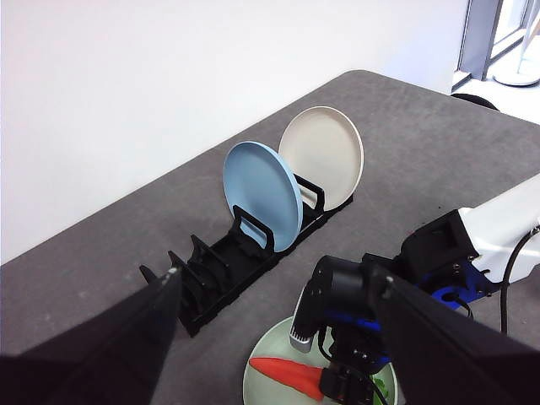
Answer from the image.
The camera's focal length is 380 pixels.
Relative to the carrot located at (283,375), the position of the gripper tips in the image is higher.
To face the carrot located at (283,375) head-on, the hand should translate 1.0 cm right and 32.8 cm down.
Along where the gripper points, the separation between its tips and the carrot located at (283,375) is 29.0 cm.
